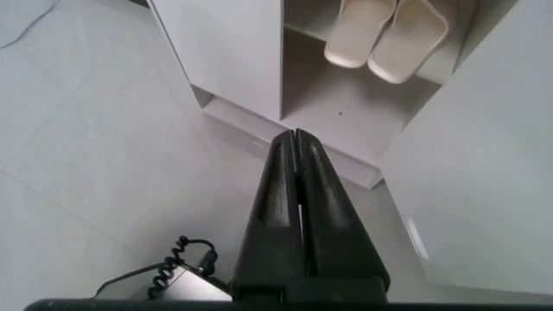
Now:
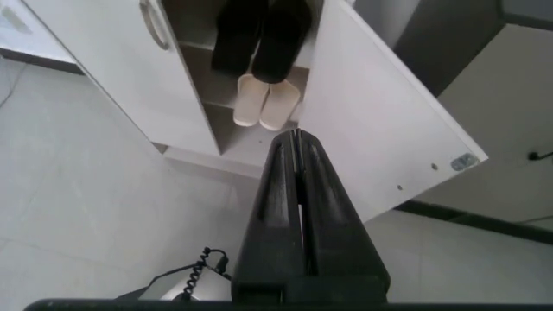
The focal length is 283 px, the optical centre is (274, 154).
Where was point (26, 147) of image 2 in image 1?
[50, 72]
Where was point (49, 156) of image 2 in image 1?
[72, 87]
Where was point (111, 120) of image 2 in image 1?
[149, 57]
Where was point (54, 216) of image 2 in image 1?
[59, 157]
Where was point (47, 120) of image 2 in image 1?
[79, 46]
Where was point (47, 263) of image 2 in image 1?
[39, 211]
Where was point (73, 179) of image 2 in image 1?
[90, 117]
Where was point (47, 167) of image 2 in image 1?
[66, 98]
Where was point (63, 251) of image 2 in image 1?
[59, 202]
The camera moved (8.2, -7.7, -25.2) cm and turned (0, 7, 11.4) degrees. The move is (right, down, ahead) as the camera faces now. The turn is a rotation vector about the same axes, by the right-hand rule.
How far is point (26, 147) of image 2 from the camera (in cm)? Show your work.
Match in image 1: (50, 72)
Lens distortion: small
Without the rotation = (50, 72) rotated by (0, -7, -11.4) degrees = (-26, 117)
Disparity in x = -26 - 26 = -52 px
Pixels from centre = -26 - 274 = -300 px
Depth = (focal length × move right - pixels from centre × move ahead) / disparity = (283 × 8.2 - (-300) × (-25.2)) / (-52) = (2320.6 - 7560) / (-52) = -5239.4 / (-52) = 100.8 cm
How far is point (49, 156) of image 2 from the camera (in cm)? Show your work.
Match in image 1: (72, 87)
Lens distortion: small
Without the rotation = (72, 87) rotated by (0, -7, -11.4) degrees = (4, 129)
Disparity in x = 4 - 49 = -45 px
Pixels from centre = 4 - 274 = -270 px
Depth = (focal length × move right - pixels from centre × move ahead) / disparity = (283 × 8.2 - (-270) × (-25.2)) / (-45) = (2320.6 - 6804) / (-45) = -4483.4 / (-45) = 99.6 cm
